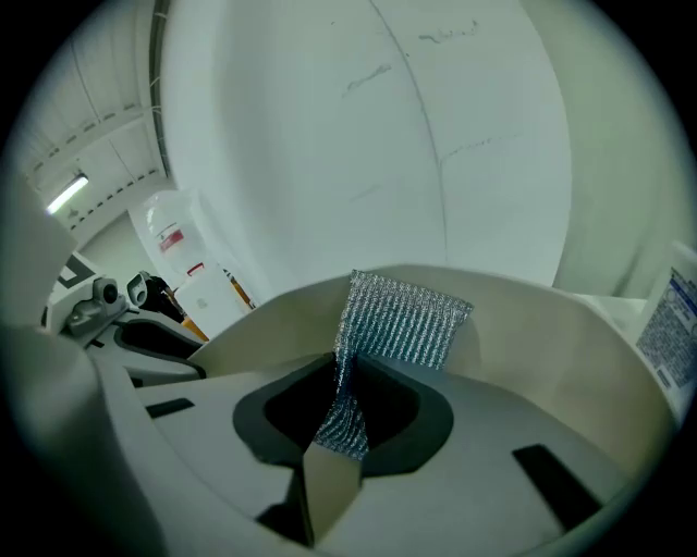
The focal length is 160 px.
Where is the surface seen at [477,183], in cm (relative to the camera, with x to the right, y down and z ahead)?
(8.9, -6.4, 8.8)

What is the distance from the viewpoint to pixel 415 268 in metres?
0.161

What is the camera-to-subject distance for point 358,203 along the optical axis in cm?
16.3

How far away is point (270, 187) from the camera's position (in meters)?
0.246

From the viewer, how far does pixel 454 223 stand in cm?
11.4

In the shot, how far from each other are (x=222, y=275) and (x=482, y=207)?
1153 mm

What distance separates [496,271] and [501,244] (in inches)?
0.96

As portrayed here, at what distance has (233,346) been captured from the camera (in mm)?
126

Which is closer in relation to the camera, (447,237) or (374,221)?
(447,237)

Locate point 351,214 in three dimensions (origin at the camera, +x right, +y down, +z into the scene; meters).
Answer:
(0.002, -0.068, 0.178)

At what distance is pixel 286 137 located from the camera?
0.539 feet

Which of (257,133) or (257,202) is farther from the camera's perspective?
(257,202)

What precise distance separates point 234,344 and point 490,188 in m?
0.240

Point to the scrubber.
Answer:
[403,317]

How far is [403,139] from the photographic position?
0.334 feet

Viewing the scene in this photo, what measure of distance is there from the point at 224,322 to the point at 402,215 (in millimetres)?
1132

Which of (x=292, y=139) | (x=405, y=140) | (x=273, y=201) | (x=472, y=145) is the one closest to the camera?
(x=472, y=145)

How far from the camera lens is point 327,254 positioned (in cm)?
24.9
